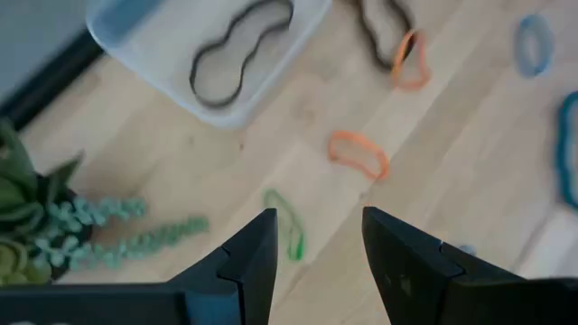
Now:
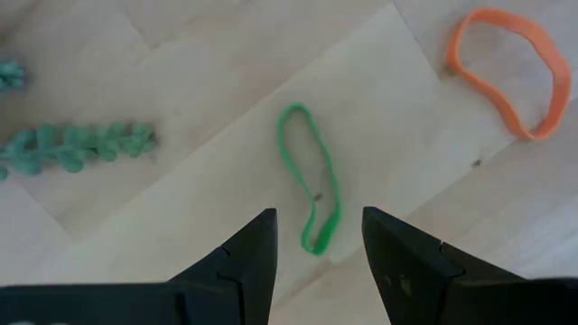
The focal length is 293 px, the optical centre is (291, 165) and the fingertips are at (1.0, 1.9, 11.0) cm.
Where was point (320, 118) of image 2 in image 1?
[283, 194]
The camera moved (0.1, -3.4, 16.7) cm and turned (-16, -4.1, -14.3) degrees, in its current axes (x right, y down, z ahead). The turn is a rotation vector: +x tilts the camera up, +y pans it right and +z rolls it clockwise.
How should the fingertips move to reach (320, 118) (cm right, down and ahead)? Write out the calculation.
In image 1: (283, 194)
Lens distortion: small, but the shift is too small to rely on once the turn is undone
Estimated depth ≈ 15.1 cm
Right of the camera = (x − centre x) × depth ÷ focal length = (320 − 291) × 15.1 ÷ 293 = 1.5 cm
Down from the camera = (y − centre y) × depth ÷ focal length = (118 − 165) × 15.1 ÷ 293 = -2.4 cm
Offset = (right, down, depth) − fingertips = (1.5, -2.4, 15.1) − (1.0, 1.9, 11.0) = (0.5, -4.3, 4.1) cm
Between the fingers? no
